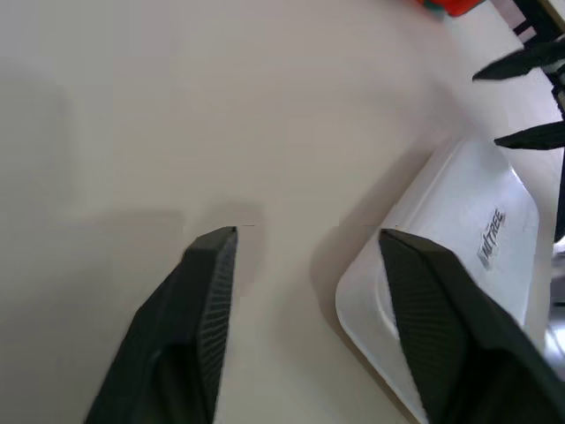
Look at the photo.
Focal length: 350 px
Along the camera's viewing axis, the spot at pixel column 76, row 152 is 11.6 centimetres out.
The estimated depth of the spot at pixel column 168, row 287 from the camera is 7.0 centimetres.
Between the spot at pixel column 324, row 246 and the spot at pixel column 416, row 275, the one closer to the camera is the spot at pixel column 416, row 275.
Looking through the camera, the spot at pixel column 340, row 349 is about 14.4 centimetres away.
